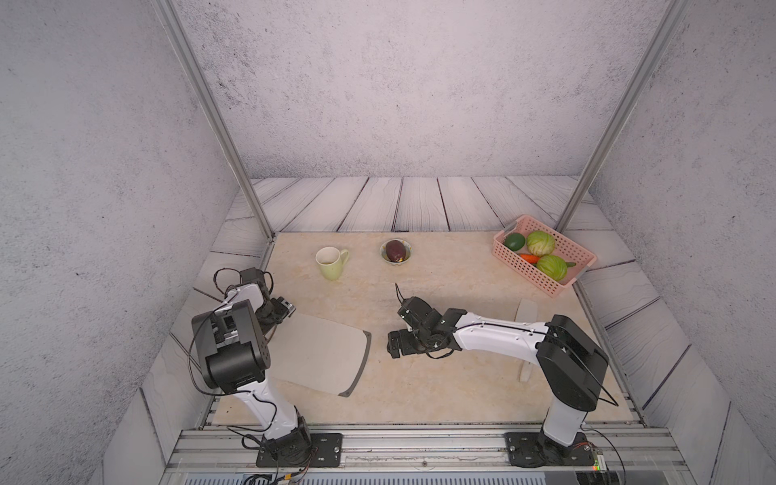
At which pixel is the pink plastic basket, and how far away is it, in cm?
(566, 247), 111.3 cm
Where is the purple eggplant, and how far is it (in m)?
(395, 250), 1.100 m
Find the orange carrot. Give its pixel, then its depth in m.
(533, 260), 1.022 m
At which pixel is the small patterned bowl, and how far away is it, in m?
(396, 252), 1.089 m
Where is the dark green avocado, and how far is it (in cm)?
(514, 241), 115.1 cm
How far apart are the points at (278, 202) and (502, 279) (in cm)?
87.7
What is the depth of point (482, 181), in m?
1.093
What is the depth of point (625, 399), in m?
0.844
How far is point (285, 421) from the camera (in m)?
0.618
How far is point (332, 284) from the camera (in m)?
1.075
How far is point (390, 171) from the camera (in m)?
1.067
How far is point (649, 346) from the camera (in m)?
0.832
